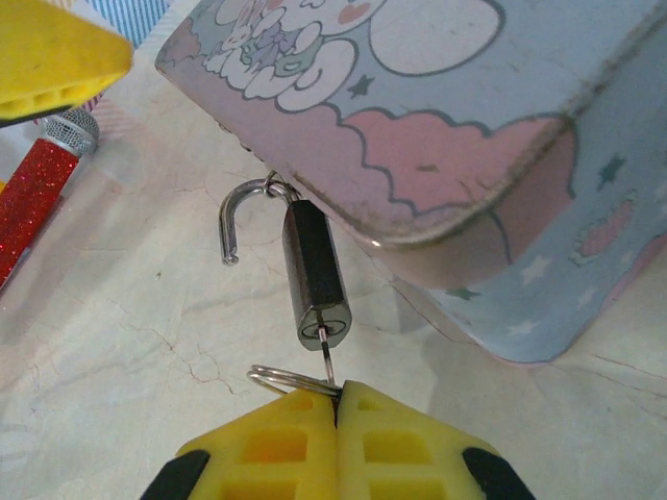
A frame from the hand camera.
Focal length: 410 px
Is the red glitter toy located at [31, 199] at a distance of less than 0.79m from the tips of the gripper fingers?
yes
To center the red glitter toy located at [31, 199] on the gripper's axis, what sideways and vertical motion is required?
left: 0.278m; down: 0.047m
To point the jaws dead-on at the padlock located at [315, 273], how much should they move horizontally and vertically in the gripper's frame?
left: 0.006m; up: 0.022m
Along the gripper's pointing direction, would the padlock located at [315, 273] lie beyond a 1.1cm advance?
yes
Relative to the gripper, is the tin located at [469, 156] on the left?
no
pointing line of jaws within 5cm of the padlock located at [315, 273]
yes
